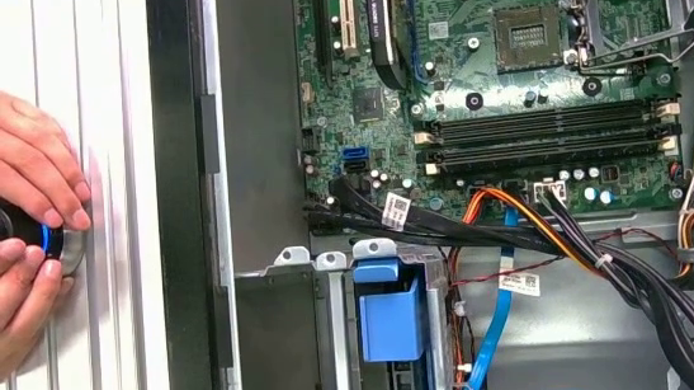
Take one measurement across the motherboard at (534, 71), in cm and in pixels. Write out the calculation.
Real size ≈ 24.7 cm
Endpoints: (300, 71), (675, 71)
Size in pixels = 675 - 300 = 375 px
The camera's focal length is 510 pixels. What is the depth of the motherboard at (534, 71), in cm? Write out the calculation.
Depth = focal length · real size / size in pixels = 510 · 24.7 / 375 = 33.6 cm
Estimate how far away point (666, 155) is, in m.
0.31
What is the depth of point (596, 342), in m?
0.33
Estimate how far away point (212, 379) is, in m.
0.19
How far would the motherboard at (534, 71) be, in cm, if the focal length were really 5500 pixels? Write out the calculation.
Depth = focal length · real size / size in pixels = 5500 · 24.7 / 375 = 362.3 cm
